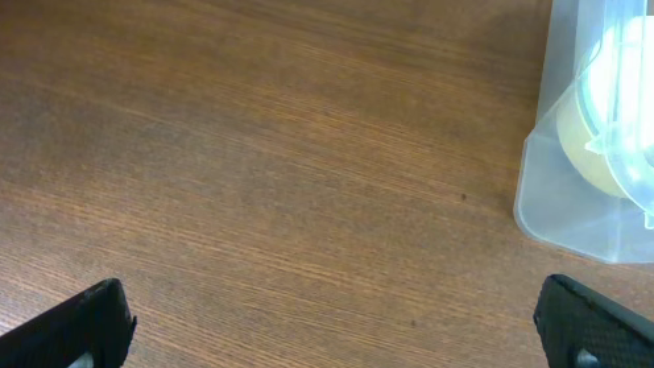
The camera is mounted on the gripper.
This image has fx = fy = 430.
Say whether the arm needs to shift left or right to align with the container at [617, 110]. right
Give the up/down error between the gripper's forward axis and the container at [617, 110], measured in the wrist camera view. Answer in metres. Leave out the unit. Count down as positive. -0.007
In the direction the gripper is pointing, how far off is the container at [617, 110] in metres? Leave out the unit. 0.100
